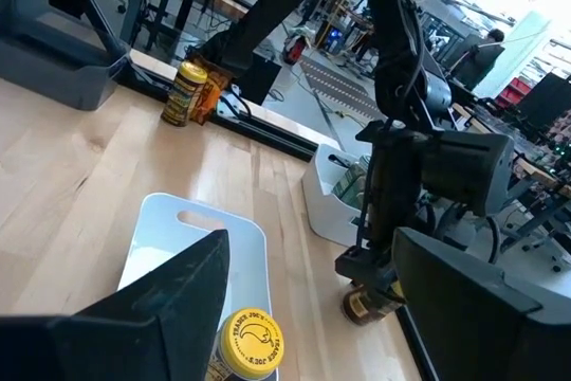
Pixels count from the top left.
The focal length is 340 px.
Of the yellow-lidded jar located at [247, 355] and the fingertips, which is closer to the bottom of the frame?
The yellow-lidded jar located at [247, 355]

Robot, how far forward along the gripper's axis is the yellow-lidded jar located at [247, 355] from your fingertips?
88 mm

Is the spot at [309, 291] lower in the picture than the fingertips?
Yes

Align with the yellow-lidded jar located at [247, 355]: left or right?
Left

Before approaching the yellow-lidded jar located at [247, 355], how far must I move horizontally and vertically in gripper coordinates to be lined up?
29 mm to the left, then 138 mm down

